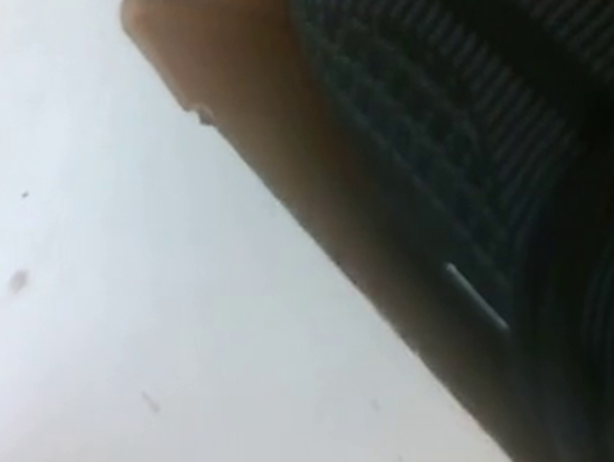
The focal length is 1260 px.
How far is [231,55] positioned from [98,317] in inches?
7.76

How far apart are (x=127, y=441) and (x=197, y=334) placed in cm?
4.5

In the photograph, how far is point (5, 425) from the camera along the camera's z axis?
1.475ft

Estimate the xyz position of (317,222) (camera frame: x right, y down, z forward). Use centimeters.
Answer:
(0.2, -0.2, 23.2)

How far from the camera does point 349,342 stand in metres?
0.357

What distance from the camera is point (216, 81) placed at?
240 mm

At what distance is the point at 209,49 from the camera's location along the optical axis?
242 mm

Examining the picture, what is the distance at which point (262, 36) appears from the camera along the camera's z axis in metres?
0.254

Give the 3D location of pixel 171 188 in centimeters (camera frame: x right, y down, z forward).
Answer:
(-4.3, -1.4, 40.8)

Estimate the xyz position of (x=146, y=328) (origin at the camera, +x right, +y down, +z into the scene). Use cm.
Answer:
(-5.1, 3.1, 40.9)

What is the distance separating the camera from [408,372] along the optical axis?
0.344 meters

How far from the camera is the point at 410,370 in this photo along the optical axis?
343mm

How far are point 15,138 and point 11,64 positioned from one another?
0.028m

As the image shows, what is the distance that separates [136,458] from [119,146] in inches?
4.04

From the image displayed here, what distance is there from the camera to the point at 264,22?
10.02 inches

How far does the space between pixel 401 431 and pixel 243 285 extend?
0.072 metres

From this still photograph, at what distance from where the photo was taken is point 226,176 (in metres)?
0.394
